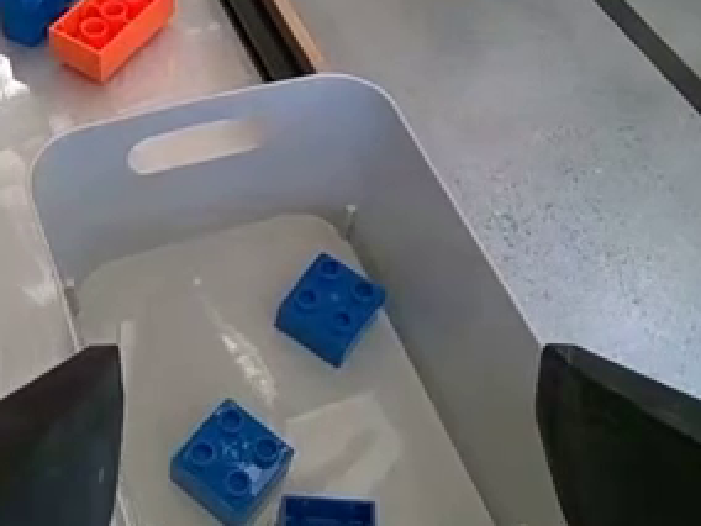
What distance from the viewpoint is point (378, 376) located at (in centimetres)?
32.7

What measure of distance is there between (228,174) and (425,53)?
1407mm

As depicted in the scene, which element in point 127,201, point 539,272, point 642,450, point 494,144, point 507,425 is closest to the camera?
point 642,450

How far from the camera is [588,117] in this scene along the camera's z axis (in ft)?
5.327

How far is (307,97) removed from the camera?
303 millimetres

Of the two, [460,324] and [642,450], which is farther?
[460,324]

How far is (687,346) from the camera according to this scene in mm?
1373

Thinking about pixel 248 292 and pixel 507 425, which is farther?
pixel 248 292

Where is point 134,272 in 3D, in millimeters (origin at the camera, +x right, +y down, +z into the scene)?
(-92, 4, 332)

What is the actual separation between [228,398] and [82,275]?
89mm

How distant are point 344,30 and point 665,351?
85.8 centimetres

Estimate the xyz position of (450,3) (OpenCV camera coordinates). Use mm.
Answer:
(208, -555, 1750)

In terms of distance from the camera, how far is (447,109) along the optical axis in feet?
5.175

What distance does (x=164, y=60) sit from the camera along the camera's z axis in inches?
15.98

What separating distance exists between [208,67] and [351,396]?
0.191m

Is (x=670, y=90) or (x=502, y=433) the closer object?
(x=502, y=433)

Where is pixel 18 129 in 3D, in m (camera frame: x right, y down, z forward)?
(-0.159, -0.064, 0.367)

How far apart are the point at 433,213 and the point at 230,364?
0.099m

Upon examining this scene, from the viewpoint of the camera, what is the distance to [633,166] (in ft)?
5.155

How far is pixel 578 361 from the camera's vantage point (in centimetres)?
10.4

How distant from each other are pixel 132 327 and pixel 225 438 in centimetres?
6.9

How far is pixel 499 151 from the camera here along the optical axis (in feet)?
5.045

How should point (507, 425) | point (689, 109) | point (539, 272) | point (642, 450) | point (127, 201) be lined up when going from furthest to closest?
1. point (689, 109)
2. point (539, 272)
3. point (127, 201)
4. point (507, 425)
5. point (642, 450)
